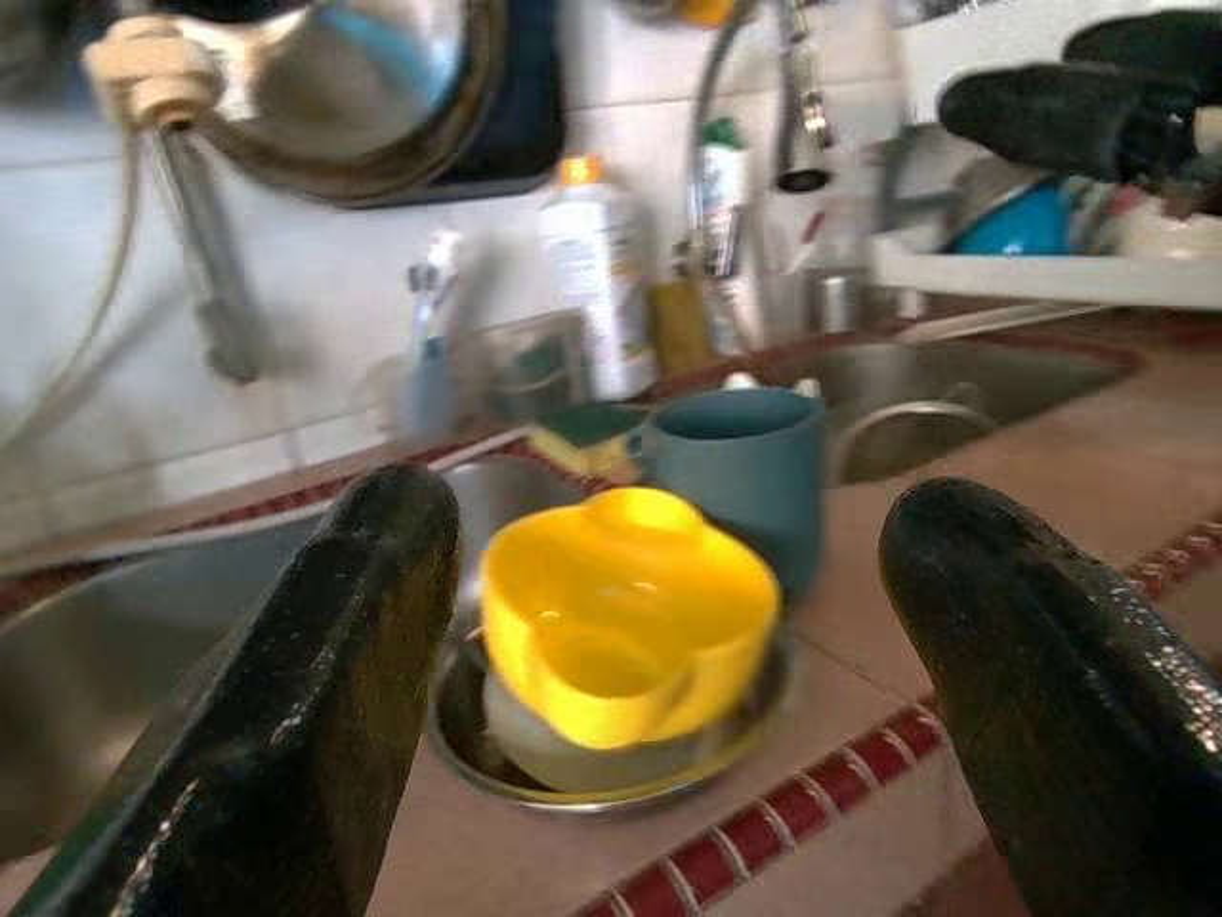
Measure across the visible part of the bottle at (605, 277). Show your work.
Physical size ≈ 7.9 cm
Endpoints: (559, 283), (640, 273)
Apparent size = √((640 - 559)² + (283 - 273)²) = 82 px
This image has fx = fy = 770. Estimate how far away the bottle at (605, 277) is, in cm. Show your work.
Depth = focal length · physical size / apparent size = 770 · 7.9 / 82 = 74.2 cm
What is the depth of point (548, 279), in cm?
78.9
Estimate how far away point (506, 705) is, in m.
0.288
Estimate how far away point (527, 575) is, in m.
0.315
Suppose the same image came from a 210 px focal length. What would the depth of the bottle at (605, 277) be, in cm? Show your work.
Depth = focal length · physical size / apparent size = 210 · 7.9 / 82 = 20.2 cm
